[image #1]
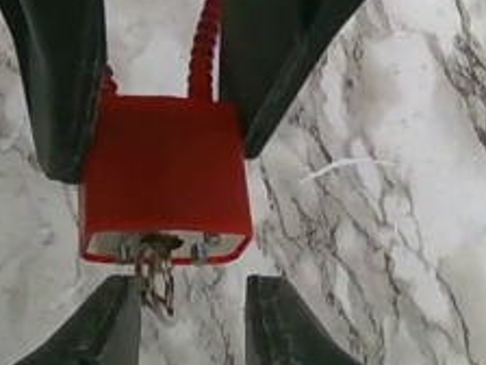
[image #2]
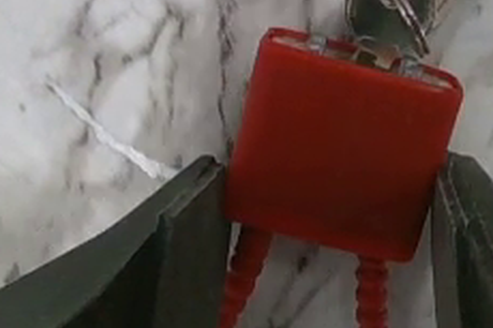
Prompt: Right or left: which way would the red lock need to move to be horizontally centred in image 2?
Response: left

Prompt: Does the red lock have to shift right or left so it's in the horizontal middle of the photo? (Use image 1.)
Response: right

